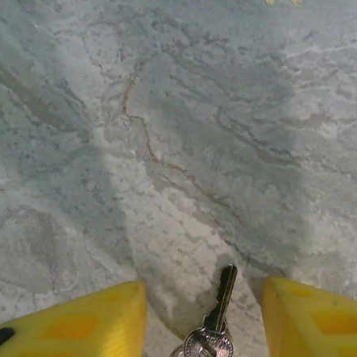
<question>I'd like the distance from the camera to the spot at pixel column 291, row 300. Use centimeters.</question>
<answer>The depth is 7.4 centimeters.</answer>
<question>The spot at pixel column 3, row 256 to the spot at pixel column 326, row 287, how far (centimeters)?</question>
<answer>Roughly 10.5 centimeters in a straight line.</answer>
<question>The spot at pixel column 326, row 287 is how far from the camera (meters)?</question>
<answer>I'd say 0.090 meters.</answer>
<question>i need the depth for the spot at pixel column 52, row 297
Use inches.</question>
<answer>4.2 inches from the camera.</answer>
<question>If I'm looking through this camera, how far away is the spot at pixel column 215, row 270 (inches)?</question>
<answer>It's about 3.8 inches away.</answer>
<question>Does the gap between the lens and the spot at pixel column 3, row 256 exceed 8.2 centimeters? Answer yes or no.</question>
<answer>yes</answer>
